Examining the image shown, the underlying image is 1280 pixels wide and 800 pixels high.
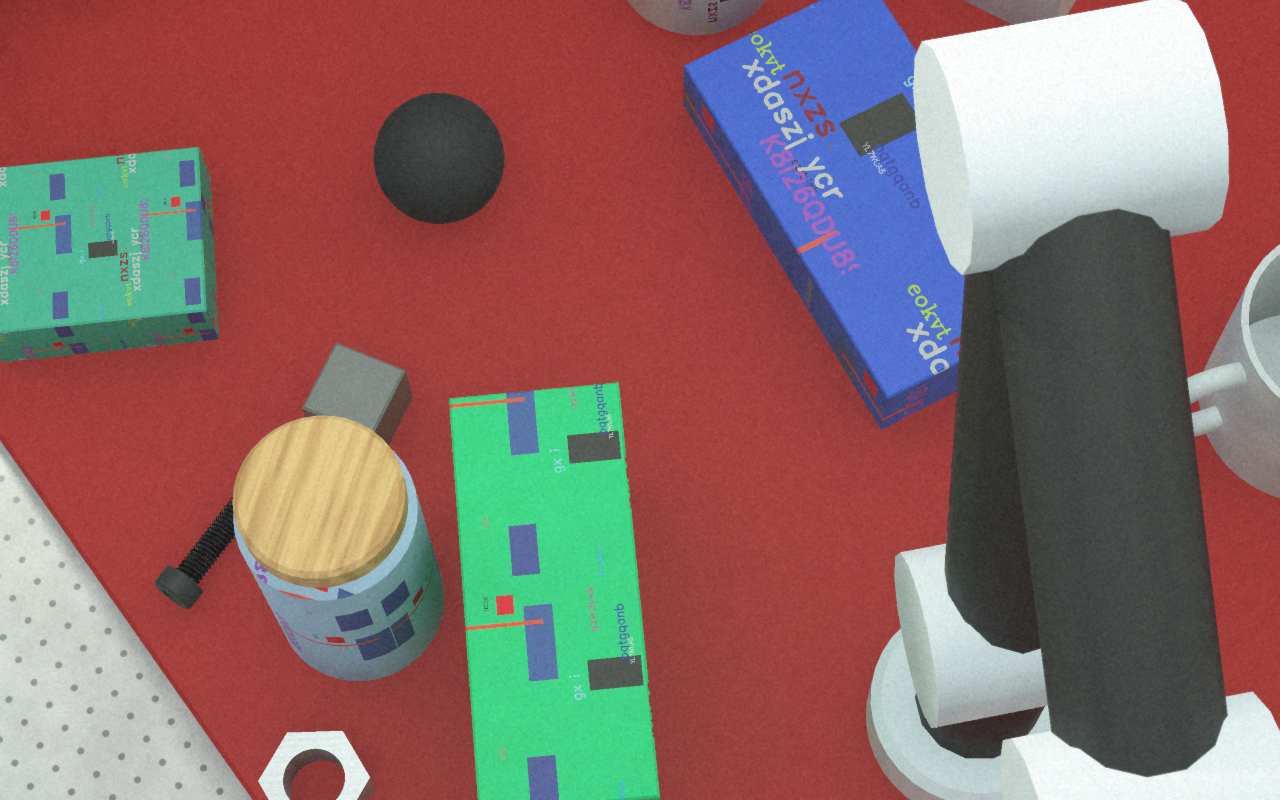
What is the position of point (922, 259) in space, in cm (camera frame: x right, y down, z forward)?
(11.9, -5.9, 104.9)

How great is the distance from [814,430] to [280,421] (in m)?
0.23

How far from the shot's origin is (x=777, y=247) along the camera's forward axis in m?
1.08

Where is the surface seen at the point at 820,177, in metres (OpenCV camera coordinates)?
(0.077, -0.095, 1.064)

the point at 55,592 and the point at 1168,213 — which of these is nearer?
the point at 1168,213

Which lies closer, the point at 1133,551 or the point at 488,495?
the point at 1133,551

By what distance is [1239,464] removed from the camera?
104.2 centimetres

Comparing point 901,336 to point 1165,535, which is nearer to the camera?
point 1165,535

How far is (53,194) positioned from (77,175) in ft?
0.04

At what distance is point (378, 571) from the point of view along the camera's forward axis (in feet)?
3.00

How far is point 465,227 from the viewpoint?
3.605 feet

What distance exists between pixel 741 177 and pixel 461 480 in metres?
0.22

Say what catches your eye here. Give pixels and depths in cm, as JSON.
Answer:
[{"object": "mug", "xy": [1245, 384], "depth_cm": 99.1}, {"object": "cube", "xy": [360, 391], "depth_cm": 103.6}]

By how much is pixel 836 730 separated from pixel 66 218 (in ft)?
1.29

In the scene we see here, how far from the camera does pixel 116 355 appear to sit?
1079mm

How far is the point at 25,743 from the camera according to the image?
72.77 inches

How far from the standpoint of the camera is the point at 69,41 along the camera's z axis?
1136 millimetres

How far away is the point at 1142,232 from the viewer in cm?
65.5
